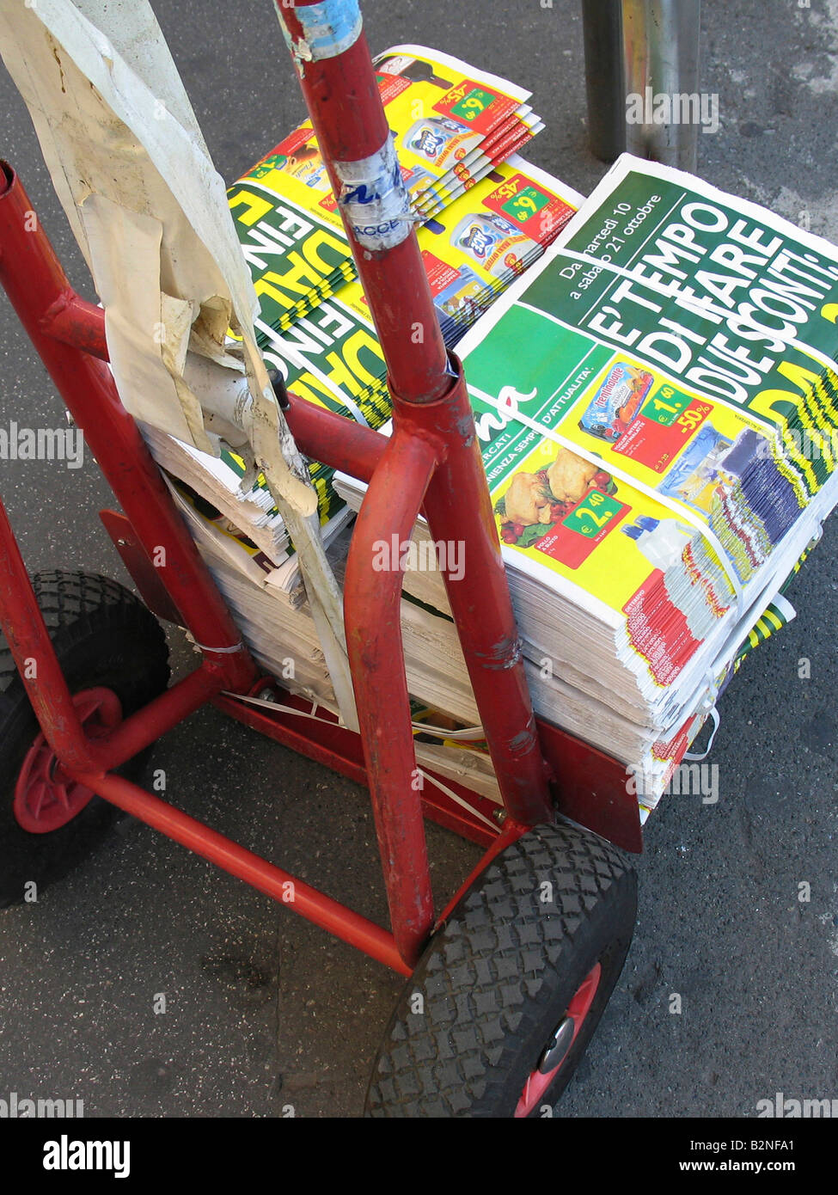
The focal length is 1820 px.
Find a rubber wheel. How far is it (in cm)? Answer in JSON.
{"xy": [510, 983], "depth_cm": 110.9}
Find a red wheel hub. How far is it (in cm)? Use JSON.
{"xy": [568, 1038], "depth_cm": 120.8}
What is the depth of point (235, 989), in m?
1.355
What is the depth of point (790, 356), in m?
1.211
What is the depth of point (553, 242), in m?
1.292
